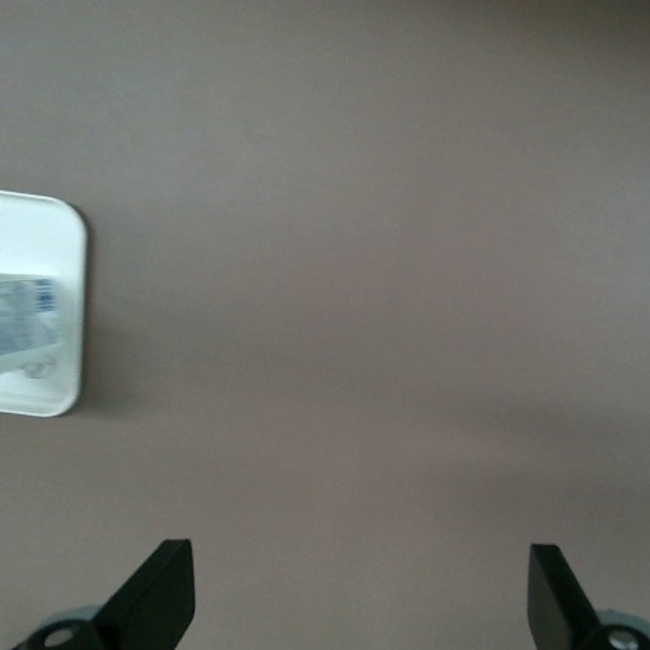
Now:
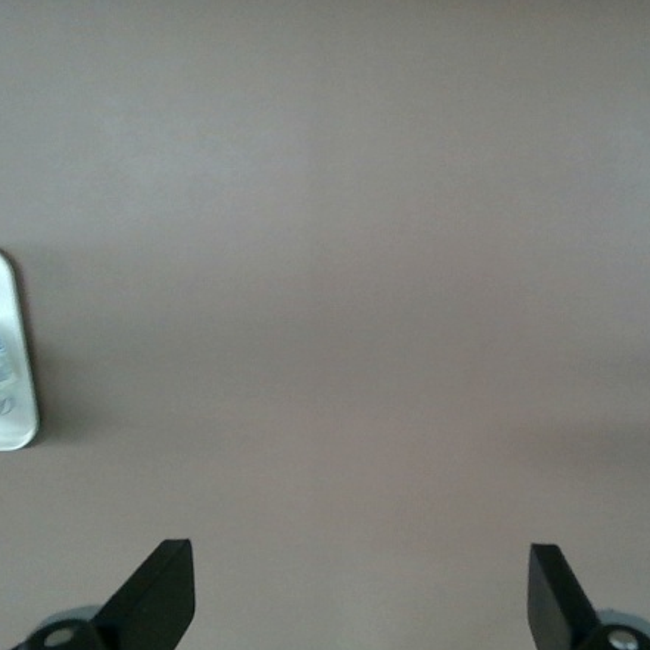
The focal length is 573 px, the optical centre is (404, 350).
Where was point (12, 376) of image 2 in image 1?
[61, 340]
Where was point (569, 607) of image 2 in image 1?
on the gripper
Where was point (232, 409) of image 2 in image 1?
[287, 405]
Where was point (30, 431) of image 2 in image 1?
[67, 399]
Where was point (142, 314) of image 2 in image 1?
[213, 298]
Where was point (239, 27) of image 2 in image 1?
[370, 41]
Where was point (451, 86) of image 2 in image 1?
[557, 136]
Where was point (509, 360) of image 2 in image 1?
[563, 396]
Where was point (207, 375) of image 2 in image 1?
[268, 368]
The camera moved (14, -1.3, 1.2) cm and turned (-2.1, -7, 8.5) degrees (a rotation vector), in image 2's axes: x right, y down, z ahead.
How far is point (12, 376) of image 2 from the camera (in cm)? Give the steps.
Same point in image 1: (61, 340)
Lens distortion: small
Corrected for the turn = (61, 340) rotated by (2.1, 7, -8.5) degrees = (150, 363)
Shift in x = 150 − 12 = 138 px
Pixels from centre = 150 − 404 = -254 px
Depth = (focal length × move right − pixels from centre × move ahead) / shift = (573 × 14 − (-254) × 1.2) / 138 = (8022 − (-304.8)) / 138 = 8326.8 / 138 = 60.3 cm
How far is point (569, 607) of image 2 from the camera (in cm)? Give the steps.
Same point in image 1: it moves with the camera, so can't triangulate
Depth ≈ 11.6 cm
